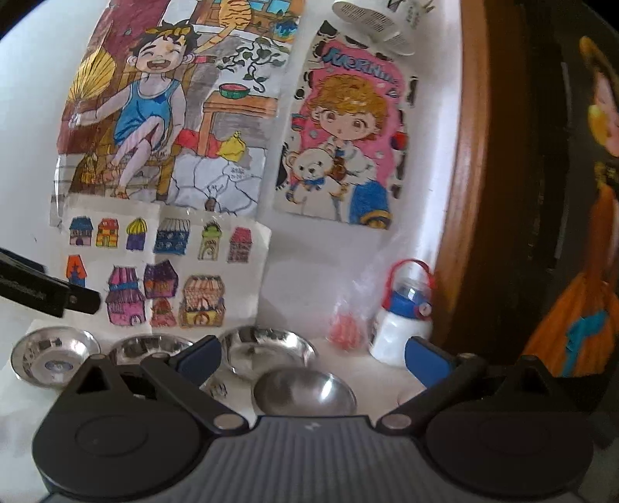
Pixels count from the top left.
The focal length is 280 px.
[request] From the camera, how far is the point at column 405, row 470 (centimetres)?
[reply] 4.0 cm.
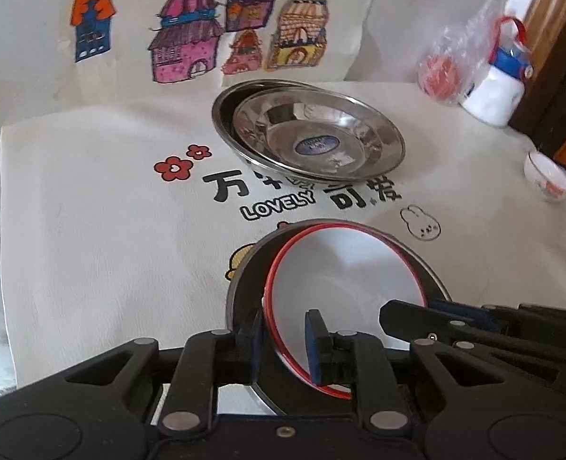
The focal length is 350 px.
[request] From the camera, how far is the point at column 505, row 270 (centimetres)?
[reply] 29.1 cm.
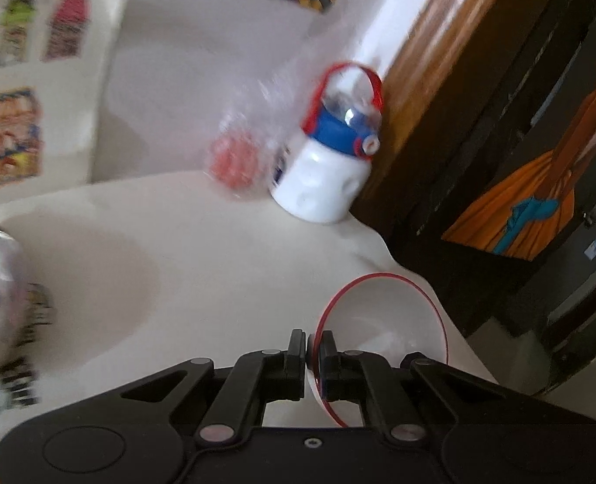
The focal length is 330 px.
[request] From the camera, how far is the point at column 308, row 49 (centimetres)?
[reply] 30.7 cm.
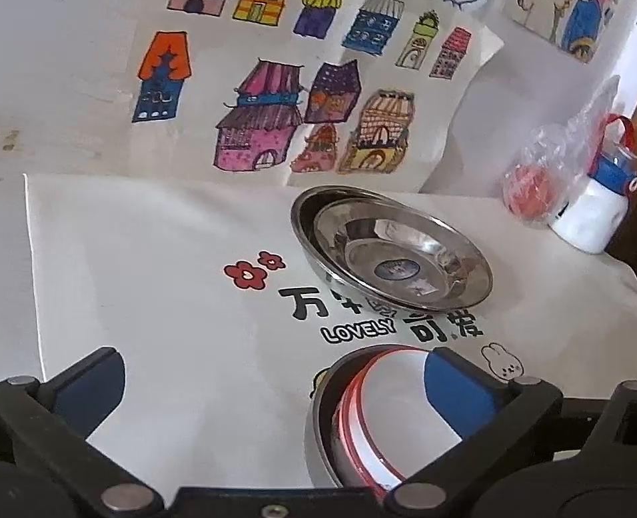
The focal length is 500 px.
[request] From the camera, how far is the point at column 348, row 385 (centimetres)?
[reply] 23.7 cm.
